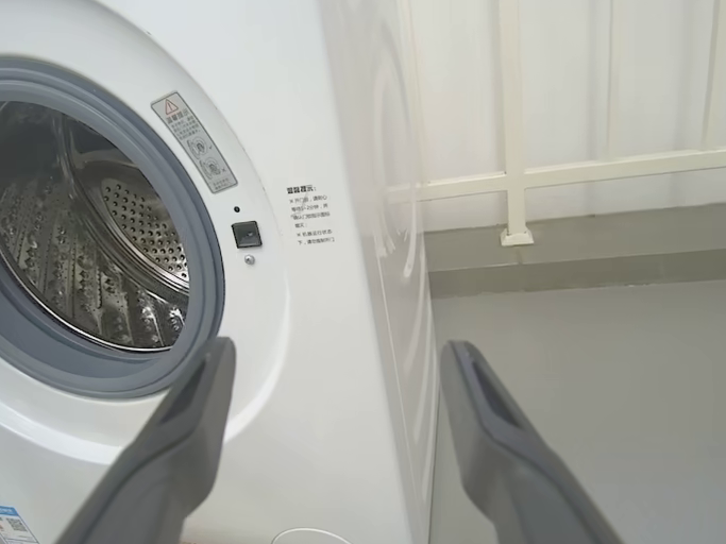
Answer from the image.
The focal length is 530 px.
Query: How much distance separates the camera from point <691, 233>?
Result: 111.2 cm.
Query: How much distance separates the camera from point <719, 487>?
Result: 65.9 cm.
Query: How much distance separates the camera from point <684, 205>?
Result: 121.3 cm.
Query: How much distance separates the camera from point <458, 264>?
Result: 116.8 cm.
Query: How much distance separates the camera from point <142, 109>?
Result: 38.5 cm.
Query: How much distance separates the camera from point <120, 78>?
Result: 37.6 cm.
